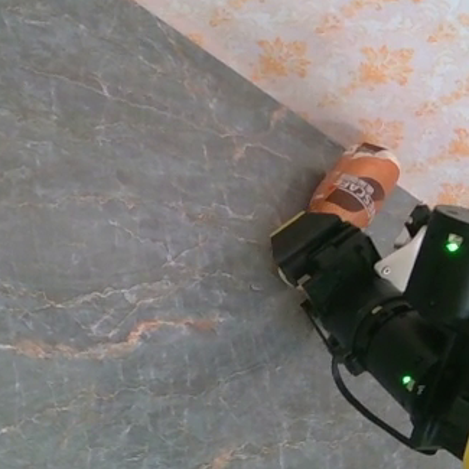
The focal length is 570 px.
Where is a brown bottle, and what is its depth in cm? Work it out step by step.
Pixel: (354, 189)
Edges: (332, 170), (381, 202)
Apparent size = √((381 − 332)² + (202 − 170)²) = 59 px
Real size ≈ 5.4 cm
Depth = focal length × real size ÷ apparent size = 570 × 5.4 ÷ 59 = 52.2 cm
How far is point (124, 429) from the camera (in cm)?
37.8
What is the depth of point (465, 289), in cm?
30.5
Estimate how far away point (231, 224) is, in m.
0.485
